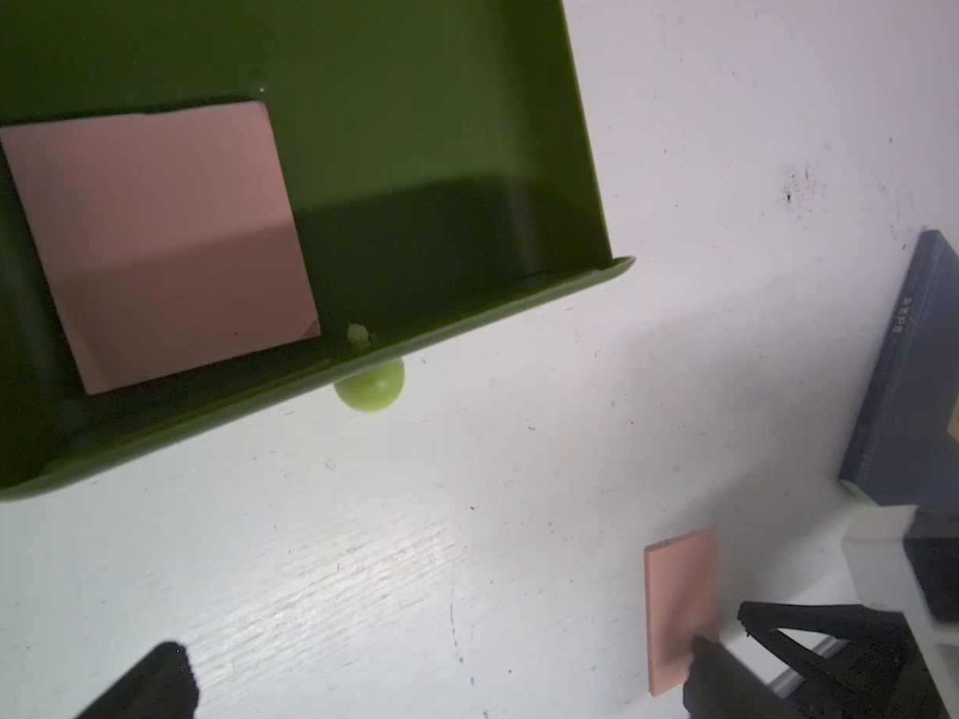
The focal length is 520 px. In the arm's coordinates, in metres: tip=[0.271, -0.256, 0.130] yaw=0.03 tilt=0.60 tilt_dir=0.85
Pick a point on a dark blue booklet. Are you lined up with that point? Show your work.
Dark blue booklet: at (908, 455)
Where the gripper would land, going straight down: (323, 498)
Gap right in the picture ≈ 0.405 m
Gap up in the picture ≈ -0.014 m, ignoring height (the point only appears above the landing spot because of the viewpoint)
Picture right, in the arm's axes = (cos(yaw), sin(yaw)) = (cos(0.03), sin(0.03)) = (1.000, 0.030)
Picture up, in the arm's axes = (-sin(yaw), cos(yaw)) = (-0.030, 1.000)
Move = gap right · picture right + gap up · picture up = 0.405 · (1.000, 0.030) + (-0.014) · (-0.030, 1.000) = (0.405, -0.002) m
New position = tip + move = (0.271, -0.256) + (0.405, -0.002) = (0.676, -0.258) m
Length of the move = √(0.405² + (-0.002)²) = 0.405 m
Lined up (within 0.02 m)? 0.405 ≥ 0.02, so no
